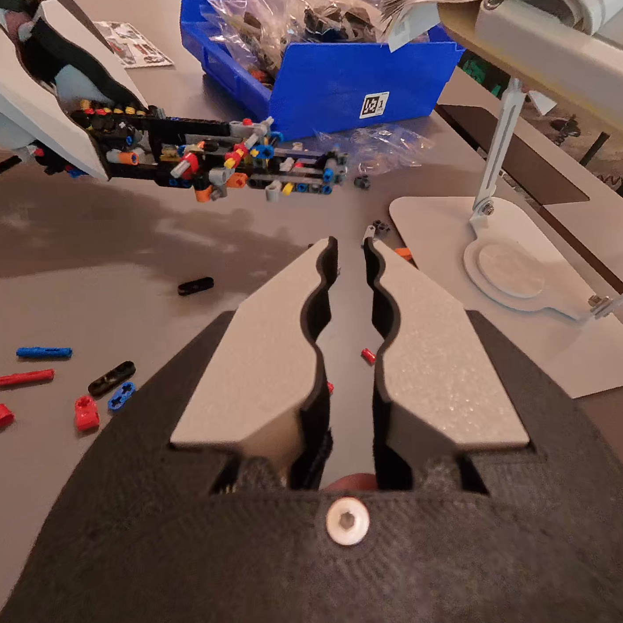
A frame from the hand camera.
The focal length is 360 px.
Need depth of the blue bin at x=341, y=90 from the camera. Answer in metres. Return JSON.
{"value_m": 0.361}
Which sits in front relative to the camera, the chassis at x=226, y=159 or point x=39, y=76? Return JSON.
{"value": "chassis at x=226, y=159"}
What's the camera depth reading for point x=93, y=135 in metres? Return JSON.
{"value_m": 0.228}
What's the 3D distance the blue bin at x=341, y=90 to the chassis at x=226, y=159 in metres? Return JSON.
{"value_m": 0.230}
